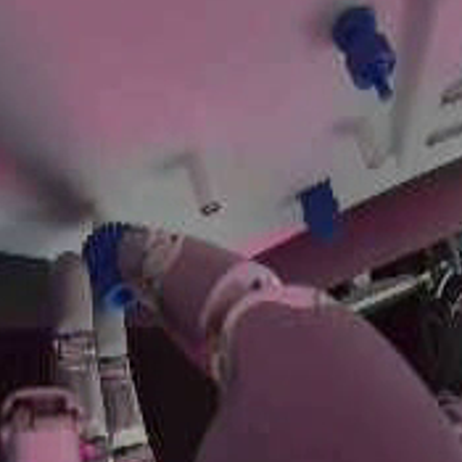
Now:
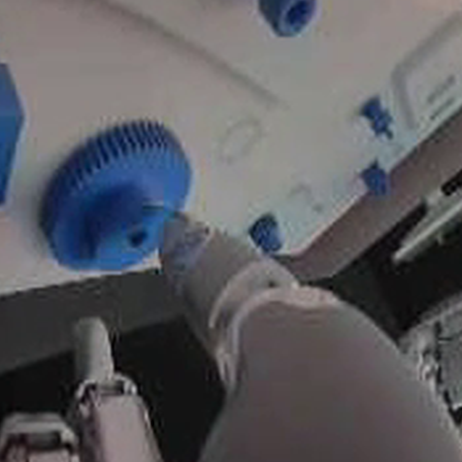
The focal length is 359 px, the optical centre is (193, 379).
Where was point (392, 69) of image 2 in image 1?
out of view
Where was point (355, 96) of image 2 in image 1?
out of view
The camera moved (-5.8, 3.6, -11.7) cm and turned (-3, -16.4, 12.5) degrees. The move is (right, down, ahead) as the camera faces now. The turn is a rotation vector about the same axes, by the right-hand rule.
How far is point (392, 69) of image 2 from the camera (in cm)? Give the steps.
Match in image 1: out of view, so can't triangulate
Estimated depth ≈ 15.7 cm
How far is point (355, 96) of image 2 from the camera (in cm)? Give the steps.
Match in image 1: out of view, so can't triangulate
Estimated depth ≈ 16.6 cm
